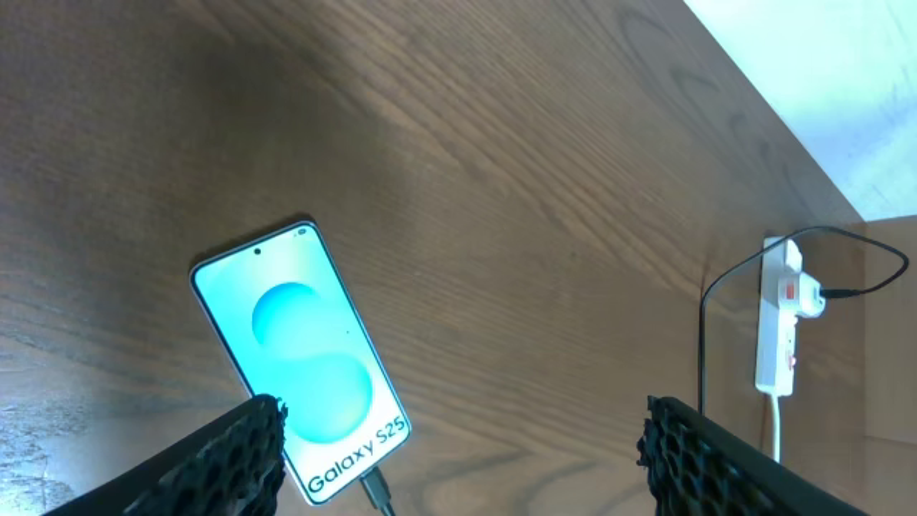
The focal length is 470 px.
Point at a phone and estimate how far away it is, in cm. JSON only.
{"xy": [272, 294], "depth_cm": 24.6}
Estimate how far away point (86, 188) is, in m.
0.21
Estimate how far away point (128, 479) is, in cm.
6.1
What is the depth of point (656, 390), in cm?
46.1
